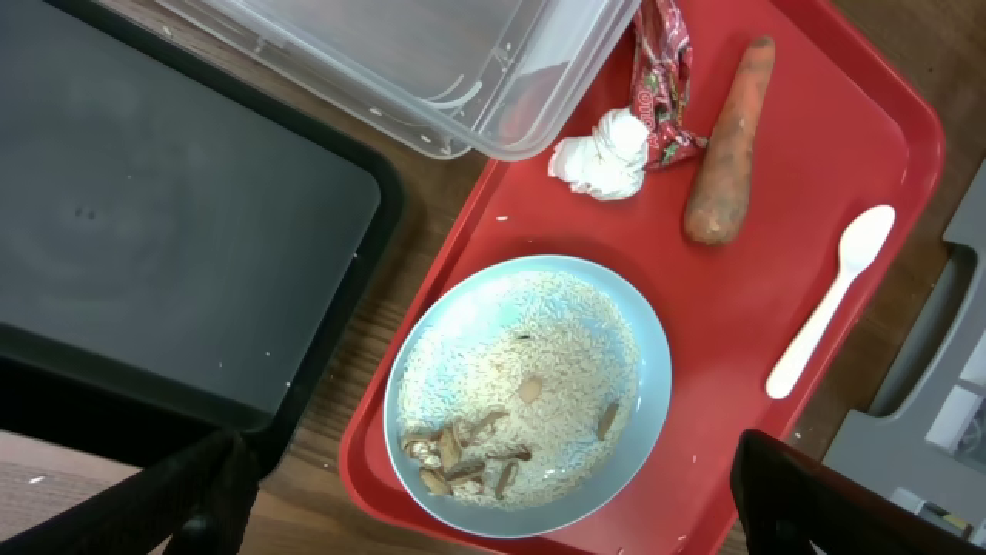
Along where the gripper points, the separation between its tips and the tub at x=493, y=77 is 22 centimeters.
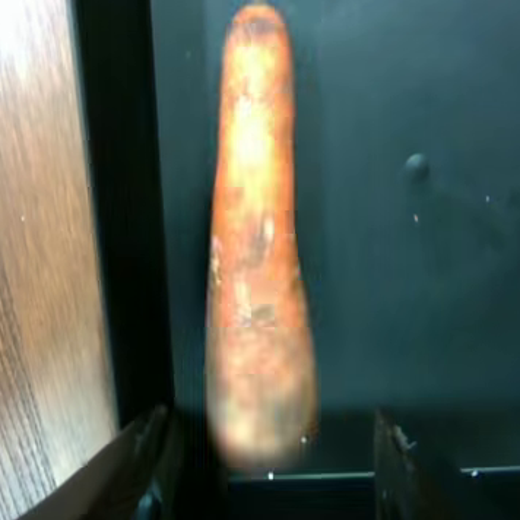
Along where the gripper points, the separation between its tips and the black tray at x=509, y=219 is 8 centimeters.
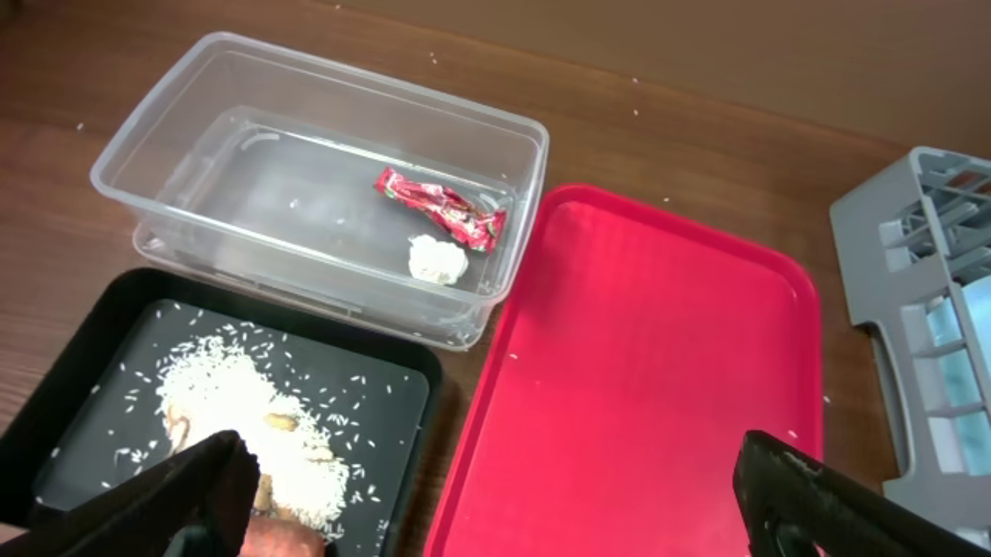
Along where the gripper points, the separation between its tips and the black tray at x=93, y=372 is 24 centimeters.
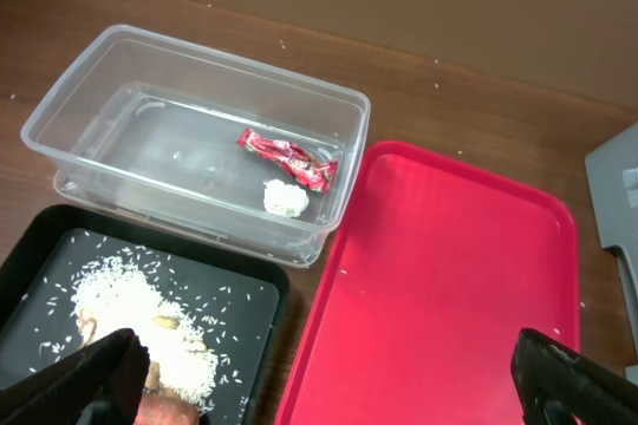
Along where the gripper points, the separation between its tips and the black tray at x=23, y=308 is 23 centimeters.
